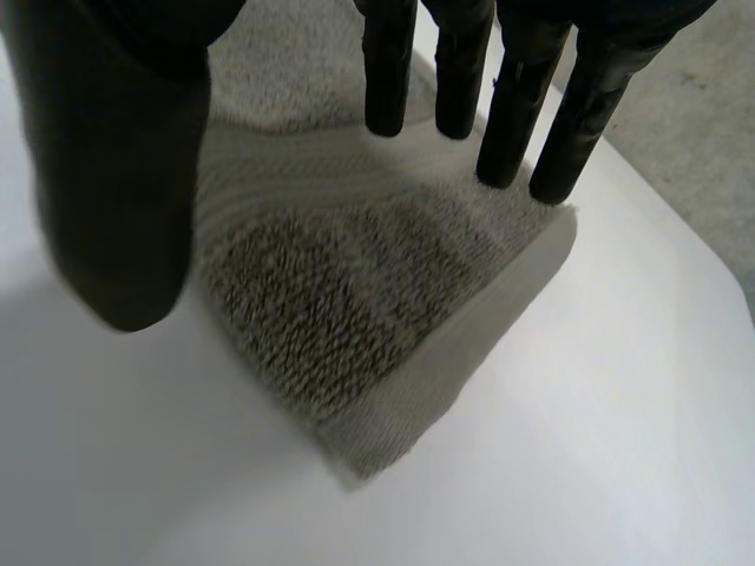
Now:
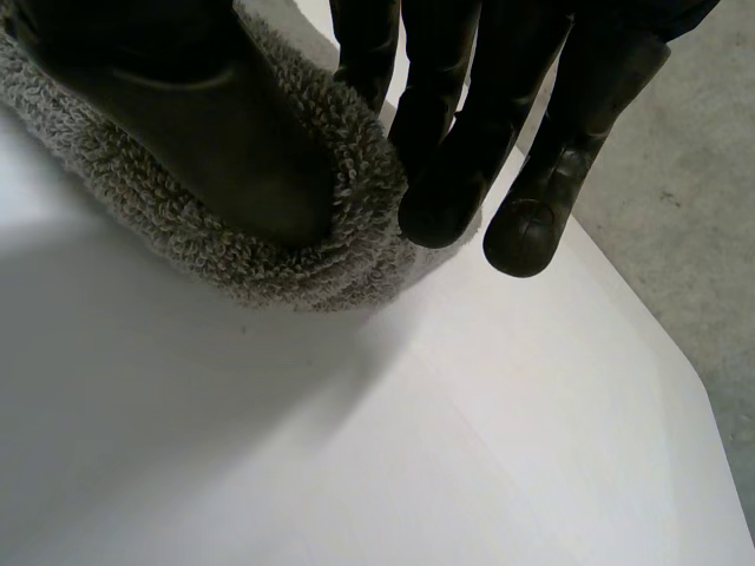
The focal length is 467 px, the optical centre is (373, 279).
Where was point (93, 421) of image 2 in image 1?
out of view
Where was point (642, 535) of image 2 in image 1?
[627, 402]
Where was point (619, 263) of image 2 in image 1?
[640, 163]
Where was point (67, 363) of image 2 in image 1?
out of view
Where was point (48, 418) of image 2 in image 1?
out of view
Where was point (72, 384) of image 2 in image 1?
out of view
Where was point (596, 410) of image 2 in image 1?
[582, 285]
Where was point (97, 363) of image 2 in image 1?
out of view
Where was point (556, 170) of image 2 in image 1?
moved
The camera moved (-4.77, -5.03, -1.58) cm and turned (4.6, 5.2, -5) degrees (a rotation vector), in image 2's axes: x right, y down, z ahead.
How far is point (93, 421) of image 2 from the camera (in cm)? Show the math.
In image 1: out of view, so can't triangulate
Estimated depth ≈ 10.7 cm
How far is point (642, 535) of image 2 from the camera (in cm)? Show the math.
In image 1: (627, 402)
Lens distortion: small
Corrected for the turn = (627, 402) rotated by (-4.6, -5.2, 5) degrees = (567, 456)
Shift in y = 456 - 535 = -79 px
Pixels from centre = 456 - 279 = 177 px
Depth = (focal length * move down - pixels from centre * move ahead) / shift = (467 * (-5.03) - 177 * (-1.58)) / (-79) = (-2349.01 - (-279.66)) / (-79) = -2069.35 / (-79) = 26.2 cm
